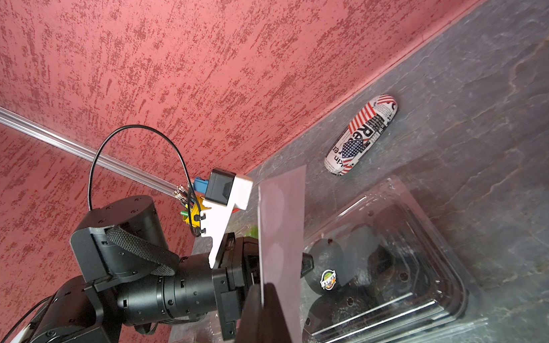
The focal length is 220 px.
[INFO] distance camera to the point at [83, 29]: 0.457 metres
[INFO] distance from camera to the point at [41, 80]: 0.566 metres
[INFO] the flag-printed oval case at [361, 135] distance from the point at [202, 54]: 0.372 metres
